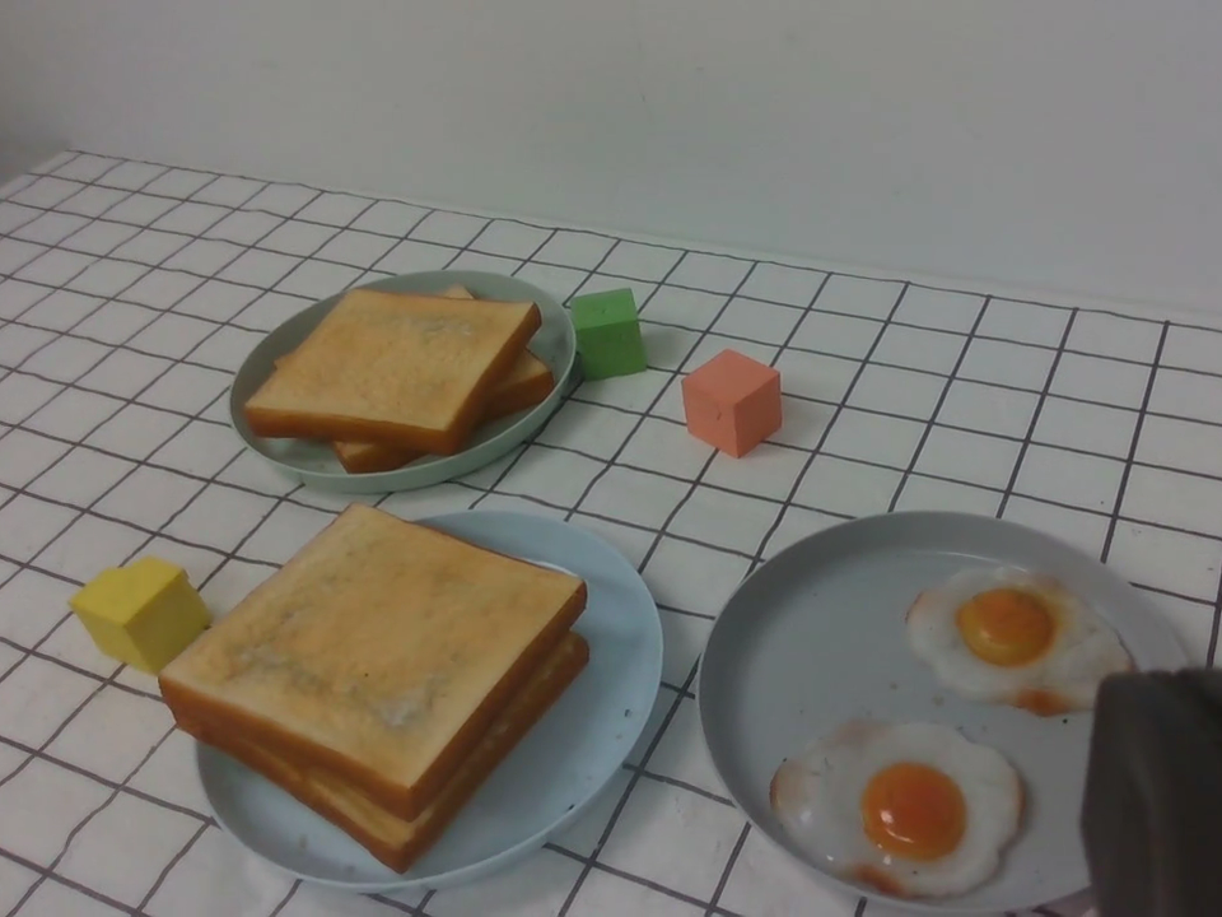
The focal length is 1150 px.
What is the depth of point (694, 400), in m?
0.592
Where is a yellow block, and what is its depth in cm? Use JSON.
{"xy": [141, 609], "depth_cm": 50.3}
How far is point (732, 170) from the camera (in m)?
0.707
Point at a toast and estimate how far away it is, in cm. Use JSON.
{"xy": [362, 666], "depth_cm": 44.2}
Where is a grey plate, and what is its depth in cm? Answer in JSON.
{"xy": [808, 666], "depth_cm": 48.2}
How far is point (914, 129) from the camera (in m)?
0.638
